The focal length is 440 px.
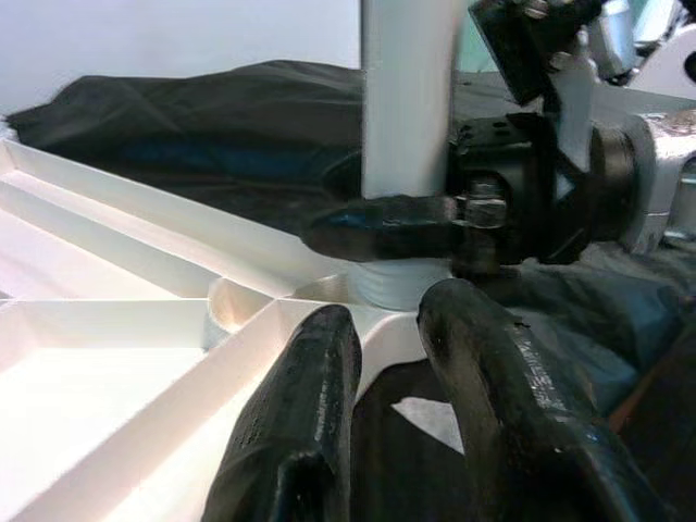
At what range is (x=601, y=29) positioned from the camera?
0.448ft

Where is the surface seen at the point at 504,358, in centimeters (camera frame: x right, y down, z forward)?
(2.3, 1.5, 6.6)

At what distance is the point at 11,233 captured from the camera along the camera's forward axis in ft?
1.032

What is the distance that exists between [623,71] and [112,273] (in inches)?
10.91

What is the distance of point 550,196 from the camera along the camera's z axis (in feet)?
0.523

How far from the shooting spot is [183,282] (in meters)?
0.246

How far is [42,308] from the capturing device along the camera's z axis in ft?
0.695

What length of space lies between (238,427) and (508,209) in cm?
12.6

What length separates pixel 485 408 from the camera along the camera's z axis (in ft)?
0.216

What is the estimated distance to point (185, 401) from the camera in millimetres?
154

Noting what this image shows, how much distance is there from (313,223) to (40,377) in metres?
0.156

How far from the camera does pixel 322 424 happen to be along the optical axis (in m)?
0.061

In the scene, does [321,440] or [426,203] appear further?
[426,203]

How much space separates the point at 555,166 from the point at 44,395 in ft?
0.779

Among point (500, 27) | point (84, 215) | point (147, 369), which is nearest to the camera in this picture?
point (500, 27)

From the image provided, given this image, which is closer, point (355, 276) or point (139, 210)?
point (355, 276)

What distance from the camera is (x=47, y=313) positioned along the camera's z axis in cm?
21.3

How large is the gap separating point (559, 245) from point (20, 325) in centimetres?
24.8

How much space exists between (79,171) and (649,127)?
0.356m

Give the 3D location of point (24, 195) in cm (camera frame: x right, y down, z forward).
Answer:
(-24.6, -4.9, 32.8)

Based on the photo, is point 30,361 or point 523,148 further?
point 30,361

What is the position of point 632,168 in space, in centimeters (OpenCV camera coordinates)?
(10.1, -3.3, 15.9)

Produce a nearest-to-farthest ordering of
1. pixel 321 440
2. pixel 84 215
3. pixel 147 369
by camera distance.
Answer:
pixel 321 440 < pixel 147 369 < pixel 84 215
